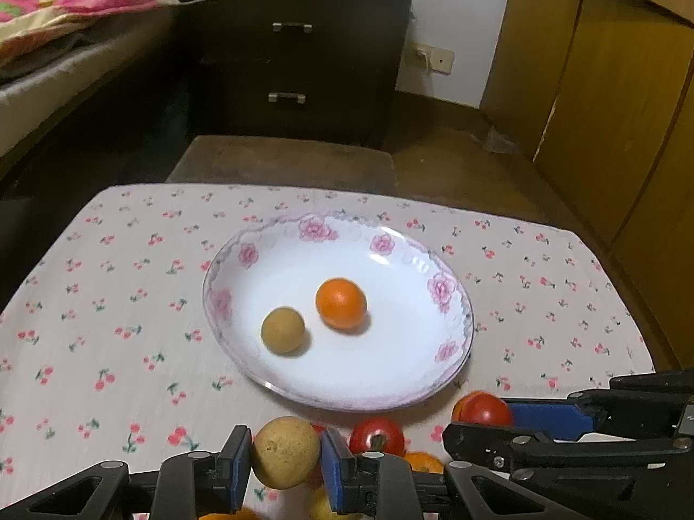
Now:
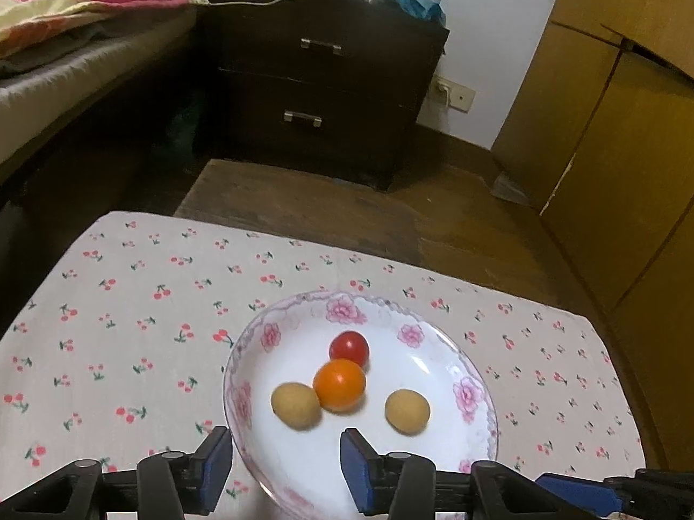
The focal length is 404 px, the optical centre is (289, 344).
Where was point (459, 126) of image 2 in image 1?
[443, 88]
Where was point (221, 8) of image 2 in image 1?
[193, 5]
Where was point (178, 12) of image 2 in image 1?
[151, 14]
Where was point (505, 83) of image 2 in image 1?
[482, 40]
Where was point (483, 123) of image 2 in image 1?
[467, 83]
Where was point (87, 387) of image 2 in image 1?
[90, 316]
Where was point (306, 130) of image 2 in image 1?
[291, 107]
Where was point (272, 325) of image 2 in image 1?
[248, 244]
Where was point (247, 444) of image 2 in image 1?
[224, 333]
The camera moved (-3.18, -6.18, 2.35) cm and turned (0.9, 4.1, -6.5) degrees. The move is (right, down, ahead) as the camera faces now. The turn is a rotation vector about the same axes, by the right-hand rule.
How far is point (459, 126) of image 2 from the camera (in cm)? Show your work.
Same point in image 1: (443, 88)
Lens distortion: too large to triangulate
Depth by eye: about 119.6 cm
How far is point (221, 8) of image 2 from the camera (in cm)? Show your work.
Same point in image 1: (193, 5)
Lens distortion: too large to triangulate
Depth by eye: about 65.1 cm
